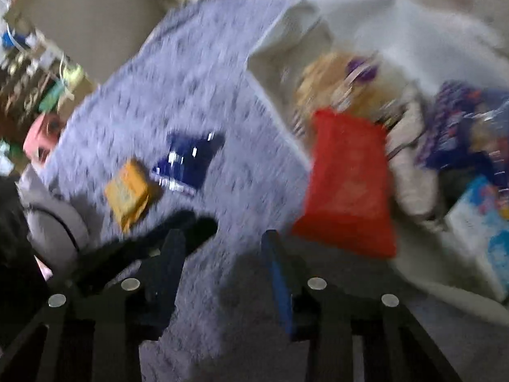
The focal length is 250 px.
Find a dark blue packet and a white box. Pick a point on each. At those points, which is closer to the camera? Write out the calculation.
Dark blue packet: pixel (187, 157), depth ~ 29.7 cm
White box: pixel (269, 85), depth ~ 23.5 cm
Comparison: 23.5 < 29.7
Closer: white box
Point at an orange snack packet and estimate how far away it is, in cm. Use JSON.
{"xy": [130, 193], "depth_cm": 32.7}
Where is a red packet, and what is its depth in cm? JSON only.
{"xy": [349, 183], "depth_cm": 13.4}
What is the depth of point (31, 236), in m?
0.297
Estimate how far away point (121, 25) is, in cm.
59.7
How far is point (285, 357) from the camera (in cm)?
16.9
